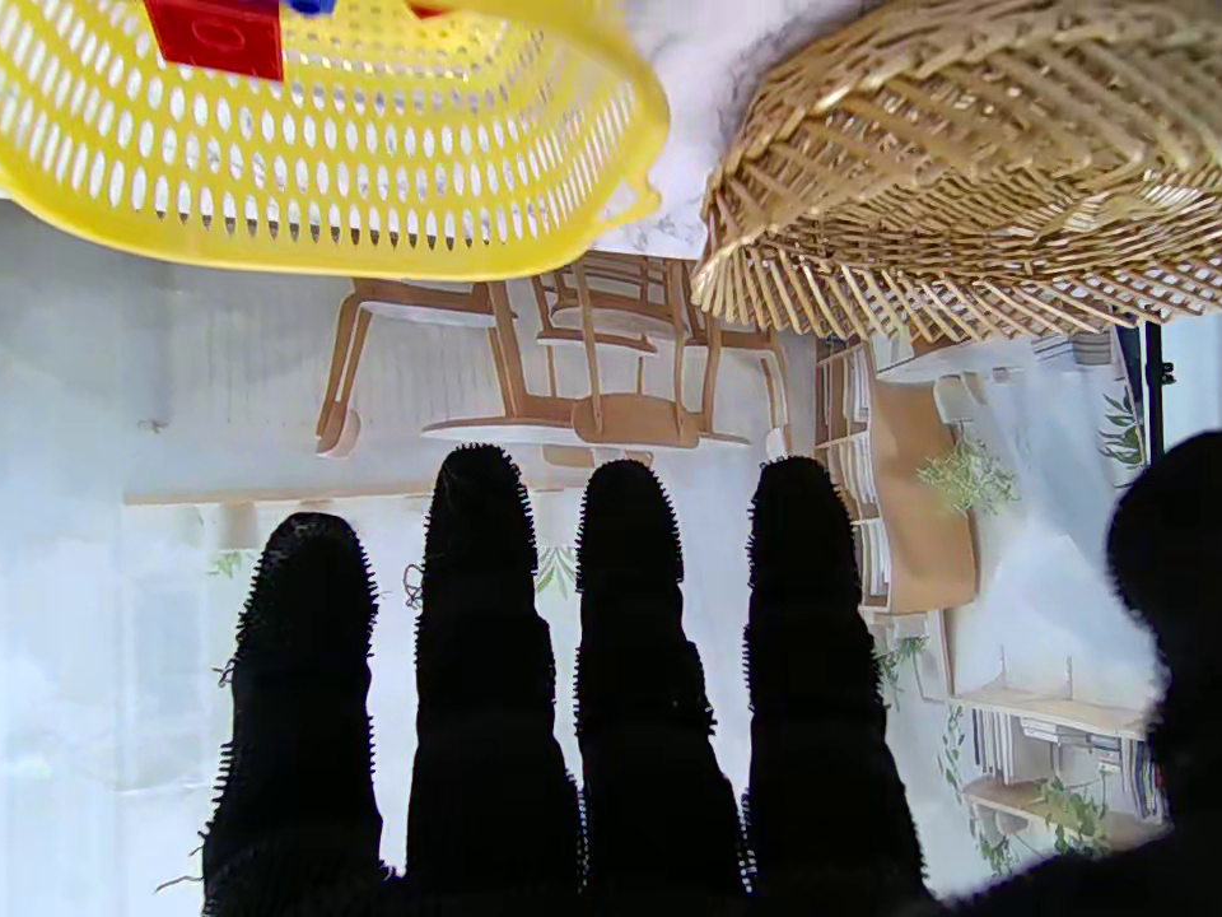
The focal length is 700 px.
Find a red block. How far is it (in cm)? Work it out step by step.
Pixel: (233, 49)
Edges: (157, 40), (280, 40)
Size in the image = 280 - 157 = 123 px
Actual size ≈ 3.2 cm
Distance from the camera = focal length * actual size / size in the image = 700 * 3.2 / 123 = 18.2 cm
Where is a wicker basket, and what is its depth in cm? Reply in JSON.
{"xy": [1007, 167], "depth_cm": 19.2}
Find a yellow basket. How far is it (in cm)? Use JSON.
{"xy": [453, 131], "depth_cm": 25.5}
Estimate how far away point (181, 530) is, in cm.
54.9
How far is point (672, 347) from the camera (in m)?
0.817
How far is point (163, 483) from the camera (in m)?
0.549
